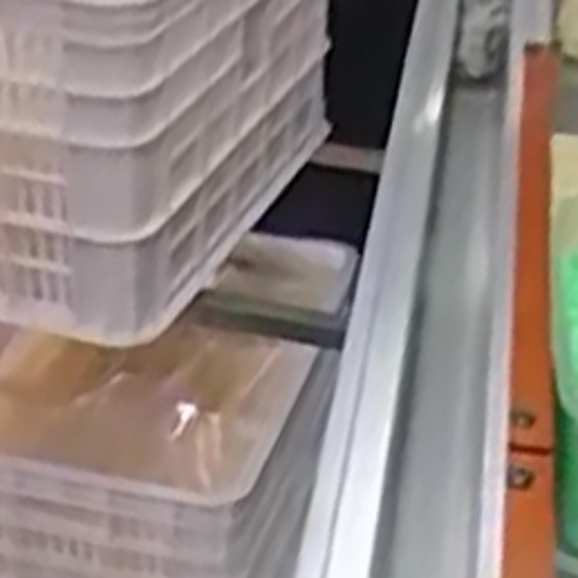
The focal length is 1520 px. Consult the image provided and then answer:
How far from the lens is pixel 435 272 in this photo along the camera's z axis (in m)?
1.149

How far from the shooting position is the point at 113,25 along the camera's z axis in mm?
1189

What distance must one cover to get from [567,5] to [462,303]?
0.547 metres

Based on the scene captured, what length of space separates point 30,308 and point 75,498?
0.812 feet

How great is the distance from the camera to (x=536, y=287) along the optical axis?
809 millimetres

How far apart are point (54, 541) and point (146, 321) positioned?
0.307 m

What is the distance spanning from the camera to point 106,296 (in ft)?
4.228

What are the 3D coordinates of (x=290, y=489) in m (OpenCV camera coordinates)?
(0.001, 0.202, 1.521)

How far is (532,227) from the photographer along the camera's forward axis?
841 mm

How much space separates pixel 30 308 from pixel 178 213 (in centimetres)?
17.1

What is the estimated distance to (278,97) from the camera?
5.016ft

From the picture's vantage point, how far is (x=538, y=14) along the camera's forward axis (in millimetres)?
1241

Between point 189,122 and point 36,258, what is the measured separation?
0.182 metres

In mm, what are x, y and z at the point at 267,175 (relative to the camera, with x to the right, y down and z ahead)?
(-22, -114, 1548)

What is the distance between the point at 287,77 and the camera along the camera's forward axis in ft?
5.085

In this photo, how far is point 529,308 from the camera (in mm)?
799

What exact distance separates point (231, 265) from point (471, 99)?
1.924 ft

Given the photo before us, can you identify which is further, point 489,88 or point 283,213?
point 283,213

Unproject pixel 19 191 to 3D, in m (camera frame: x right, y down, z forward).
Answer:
(-0.225, -0.081, 1.264)
